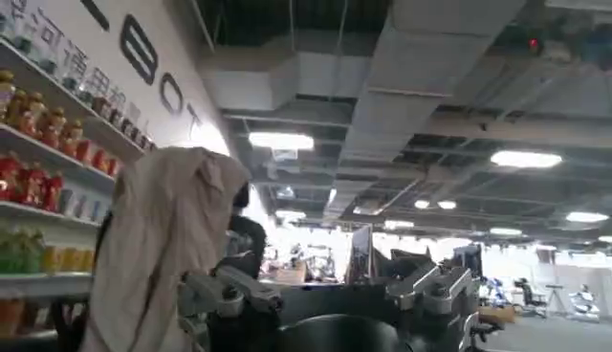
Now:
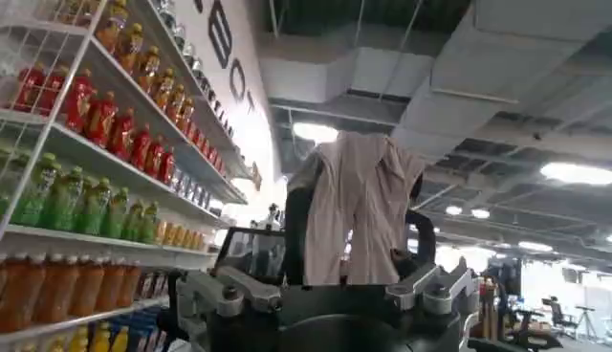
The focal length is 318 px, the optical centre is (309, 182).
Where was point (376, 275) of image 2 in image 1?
hidden
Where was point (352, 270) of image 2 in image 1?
hidden
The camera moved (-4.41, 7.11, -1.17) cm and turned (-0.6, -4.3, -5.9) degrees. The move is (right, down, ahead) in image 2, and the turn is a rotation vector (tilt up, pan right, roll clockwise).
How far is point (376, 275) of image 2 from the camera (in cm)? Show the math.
Match in image 1: hidden, so can't triangulate
Depth ≈ 80.7 cm
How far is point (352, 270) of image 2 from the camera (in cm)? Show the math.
Match in image 1: hidden, so can't triangulate
Depth ≈ 81.6 cm
